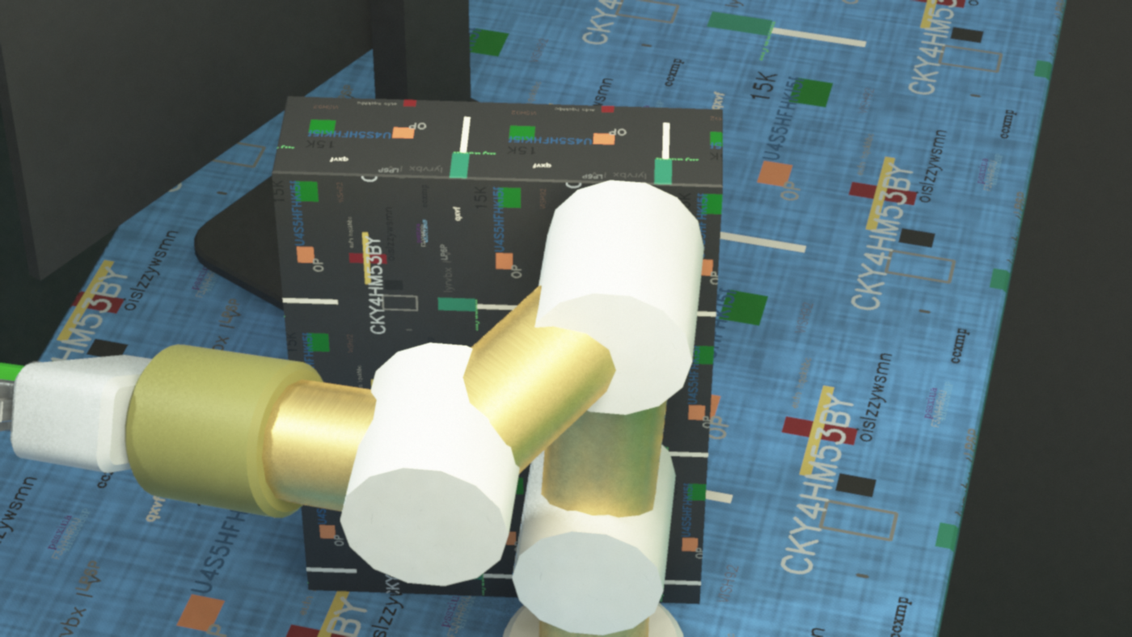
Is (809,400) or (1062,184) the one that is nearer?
(809,400)

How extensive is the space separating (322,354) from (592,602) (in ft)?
0.58

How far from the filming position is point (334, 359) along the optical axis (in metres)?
1.27

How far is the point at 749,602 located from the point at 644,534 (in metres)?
0.18

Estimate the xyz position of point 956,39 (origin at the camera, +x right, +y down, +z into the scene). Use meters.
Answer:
(0.257, -0.184, 1.749)

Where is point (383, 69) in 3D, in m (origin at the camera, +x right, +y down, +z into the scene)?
(-0.103, -0.140, 1.498)

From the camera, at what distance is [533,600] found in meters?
1.23

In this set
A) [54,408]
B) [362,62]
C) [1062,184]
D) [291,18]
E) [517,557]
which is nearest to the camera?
[54,408]

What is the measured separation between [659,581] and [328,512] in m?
0.20

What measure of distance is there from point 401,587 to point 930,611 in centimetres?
27.3

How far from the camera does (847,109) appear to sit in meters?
1.69

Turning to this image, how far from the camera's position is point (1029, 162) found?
5.420 ft

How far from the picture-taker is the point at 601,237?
1.13 metres

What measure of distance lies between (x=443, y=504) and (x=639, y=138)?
22.2 cm

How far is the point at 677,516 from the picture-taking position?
1.33m

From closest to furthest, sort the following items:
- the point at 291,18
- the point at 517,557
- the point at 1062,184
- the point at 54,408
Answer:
the point at 54,408 → the point at 517,557 → the point at 291,18 → the point at 1062,184

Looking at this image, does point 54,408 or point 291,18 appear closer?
point 54,408

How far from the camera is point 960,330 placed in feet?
5.03

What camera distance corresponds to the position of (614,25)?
1759 millimetres

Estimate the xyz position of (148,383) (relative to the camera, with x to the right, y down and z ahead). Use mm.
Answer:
(-181, 28, 1151)

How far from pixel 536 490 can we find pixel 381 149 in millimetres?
175

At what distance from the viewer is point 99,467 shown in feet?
3.76
